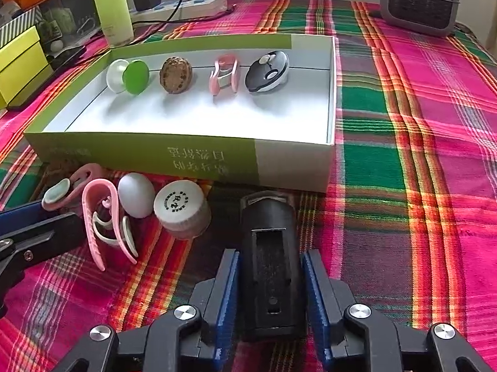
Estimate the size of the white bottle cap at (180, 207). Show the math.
True span ≈ 3.1 cm
Edge pixels: (170, 183), (193, 237)
Apparent span = √((193 − 170)² + (237 − 183)²) = 59 px
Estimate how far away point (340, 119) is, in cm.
19.7
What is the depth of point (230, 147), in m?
0.140
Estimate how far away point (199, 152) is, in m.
0.147
